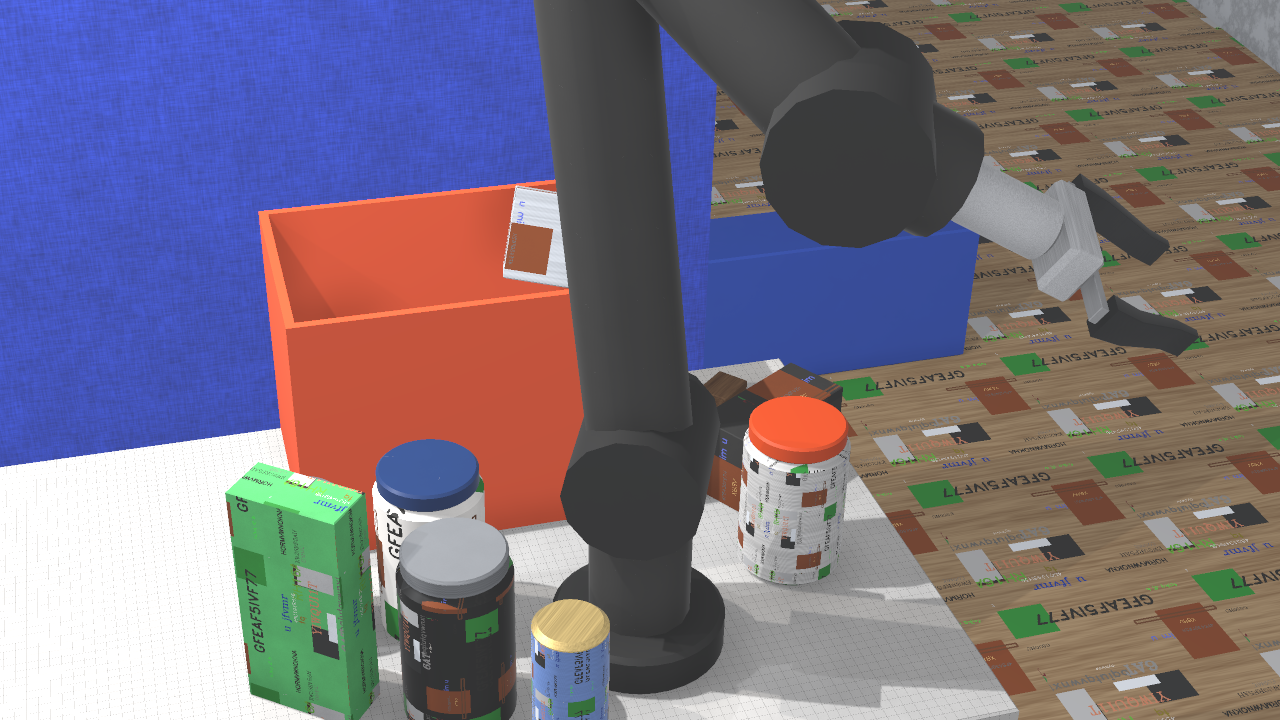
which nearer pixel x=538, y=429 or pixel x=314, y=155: Pixel x=538, y=429
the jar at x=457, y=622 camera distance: 1.21 m
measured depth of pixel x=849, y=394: 3.28 m
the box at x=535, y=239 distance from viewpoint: 1.42 m
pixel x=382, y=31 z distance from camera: 1.70 m
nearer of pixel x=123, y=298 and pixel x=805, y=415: Pixel x=805, y=415
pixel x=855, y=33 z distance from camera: 1.07 m
